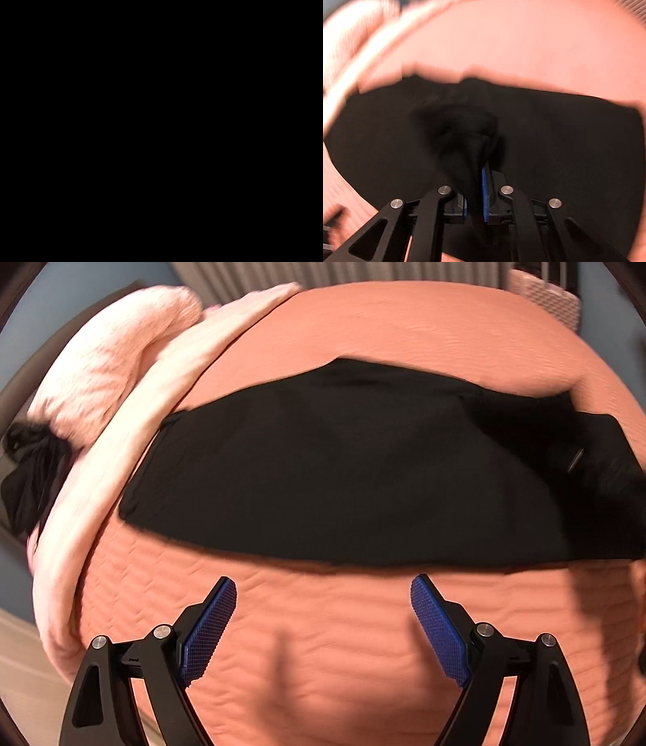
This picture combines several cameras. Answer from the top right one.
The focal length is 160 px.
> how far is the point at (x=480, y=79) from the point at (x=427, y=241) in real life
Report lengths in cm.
It comes to 24.5 centimetres.
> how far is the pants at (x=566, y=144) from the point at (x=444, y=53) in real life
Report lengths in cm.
It comes to 34.5 centimetres.
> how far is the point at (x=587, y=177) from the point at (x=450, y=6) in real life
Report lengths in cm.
It comes to 104.2 centimetres.
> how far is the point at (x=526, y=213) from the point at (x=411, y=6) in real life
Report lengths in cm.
It comes to 174.0 centimetres.
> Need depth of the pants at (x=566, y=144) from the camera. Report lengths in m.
Its depth is about 0.160 metres.
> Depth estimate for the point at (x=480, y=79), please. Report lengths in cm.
The depth is 25.4 centimetres.
